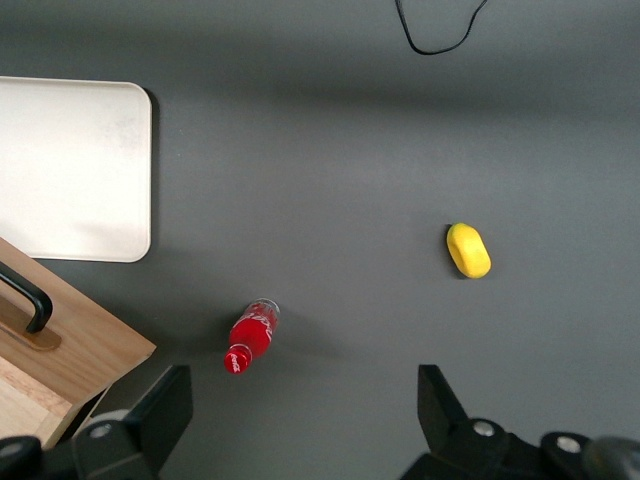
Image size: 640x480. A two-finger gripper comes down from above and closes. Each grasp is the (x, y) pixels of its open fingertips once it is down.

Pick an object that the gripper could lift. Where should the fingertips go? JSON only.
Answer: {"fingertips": [[223, 342], [260, 362]]}

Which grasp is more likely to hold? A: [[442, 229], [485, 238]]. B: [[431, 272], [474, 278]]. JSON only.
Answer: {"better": "A", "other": "finger_hits_object"}

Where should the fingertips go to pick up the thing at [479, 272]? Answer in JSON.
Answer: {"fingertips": [[440, 242], [493, 259]]}

